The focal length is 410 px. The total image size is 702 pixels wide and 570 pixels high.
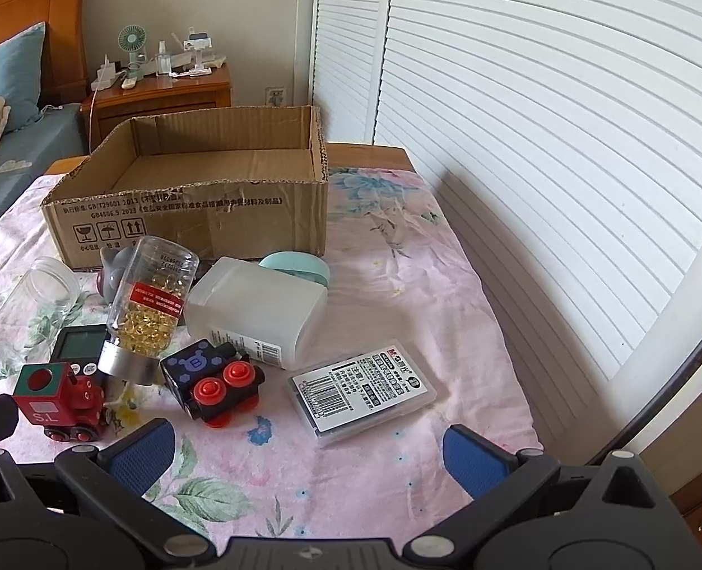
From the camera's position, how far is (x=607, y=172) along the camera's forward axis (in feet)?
1.168

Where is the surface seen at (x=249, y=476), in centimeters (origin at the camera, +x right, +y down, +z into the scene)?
(-5.7, 10.8, 21.4)

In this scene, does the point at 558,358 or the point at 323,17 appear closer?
the point at 558,358

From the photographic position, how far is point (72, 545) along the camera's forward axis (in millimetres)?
43

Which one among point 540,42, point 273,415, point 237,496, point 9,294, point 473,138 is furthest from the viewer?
point 473,138

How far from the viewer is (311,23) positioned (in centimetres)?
137.2

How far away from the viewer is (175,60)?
1.213 m

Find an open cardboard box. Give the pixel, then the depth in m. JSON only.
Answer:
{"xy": [190, 208], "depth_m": 0.315}

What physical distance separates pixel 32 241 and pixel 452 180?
600 millimetres

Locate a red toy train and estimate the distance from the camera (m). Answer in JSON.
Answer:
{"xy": [59, 401], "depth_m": 0.185}

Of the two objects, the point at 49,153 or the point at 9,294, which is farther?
the point at 49,153

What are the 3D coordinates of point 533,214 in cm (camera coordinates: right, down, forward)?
(22.6, -9.1, 48.0)

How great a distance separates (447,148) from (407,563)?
0.672 meters

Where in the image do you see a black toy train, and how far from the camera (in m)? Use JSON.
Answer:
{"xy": [213, 382], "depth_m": 0.229}

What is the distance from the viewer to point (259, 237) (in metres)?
0.343

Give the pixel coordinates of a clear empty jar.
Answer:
(33, 303)

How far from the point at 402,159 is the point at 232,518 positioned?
507mm

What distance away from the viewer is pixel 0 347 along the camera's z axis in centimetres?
25.5

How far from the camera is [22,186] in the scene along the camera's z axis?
0.690m

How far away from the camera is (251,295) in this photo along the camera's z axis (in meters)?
0.272

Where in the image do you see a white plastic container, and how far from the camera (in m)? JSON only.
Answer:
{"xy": [257, 314], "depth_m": 0.261}

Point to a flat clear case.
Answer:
[361,390]

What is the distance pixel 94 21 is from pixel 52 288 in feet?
4.703
